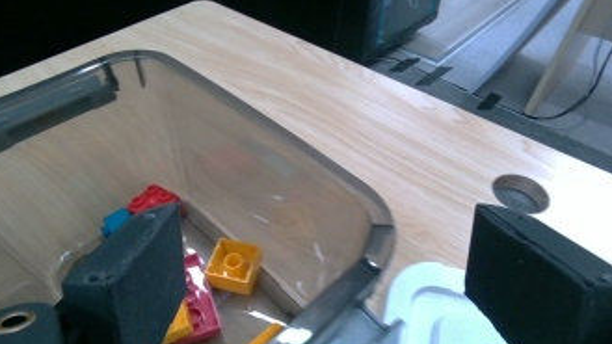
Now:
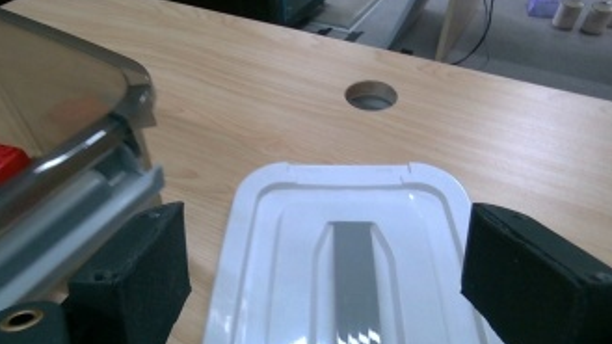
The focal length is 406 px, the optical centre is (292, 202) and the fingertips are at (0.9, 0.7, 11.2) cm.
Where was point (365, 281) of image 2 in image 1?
out of view
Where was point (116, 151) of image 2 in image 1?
[354, 306]
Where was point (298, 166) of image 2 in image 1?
[452, 269]
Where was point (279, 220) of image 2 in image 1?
[435, 331]
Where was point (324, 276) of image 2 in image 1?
out of view
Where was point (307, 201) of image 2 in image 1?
[464, 315]
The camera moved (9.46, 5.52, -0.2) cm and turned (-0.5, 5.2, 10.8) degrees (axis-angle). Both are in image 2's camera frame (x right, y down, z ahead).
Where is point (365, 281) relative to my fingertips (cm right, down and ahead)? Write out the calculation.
In image 1: out of view, so can't triangulate
Estimated depth ≈ 25.4 cm
Right of the camera = (x − centre x) × depth / focal length = (365 − 292) × 25.4 / 406 = 4.6 cm
Down from the camera = (y − centre y) × depth / focal length = (281 − 202) × 25.4 / 406 = 4.9 cm
Offset = (right, down, depth) − fingertips = (4.6, 4.9, 25.4) − (0.9, 0.7, 11.2) = (3.7, 4.2, 14.2) cm
If I closed now, would that point be between the fingertips? no
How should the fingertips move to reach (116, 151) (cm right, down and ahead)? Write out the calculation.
In image 1: (354, 306)
Lens distortion: small
Without the rotation = (354, 306) rotated by (0.5, -5.2, -10.8) degrees = (335, 291)
Parallax in x = 335 − 116 = 219 px
Pixels from centre = 335 − 292 = 43 px
Depth = (focal length × move right − pixels from centre × move ahead) / parallax = (406 × 9.46 − 43 × (-0.2)) / 219 = (3840.76 − (-8.6)) / 219 = 3849.36 / 219 = 17.6 cm
Right of the camera = (x − centre x) × depth / focal length = (116 − 292) × 17.6 / 406 = -7.6 cm
Down from the camera = (y − centre y) × depth / focal length = (151 − 202) × 17.6 / 406 = -2.2 cm
Offset = (right, down, depth) − fingertips = (-7.6, -2.2, 17.6) − (0.9, 0.7, 11.2) = (-8.5, -2.9, 6.4) cm
If I closed now, would that point be between the fingertips? no
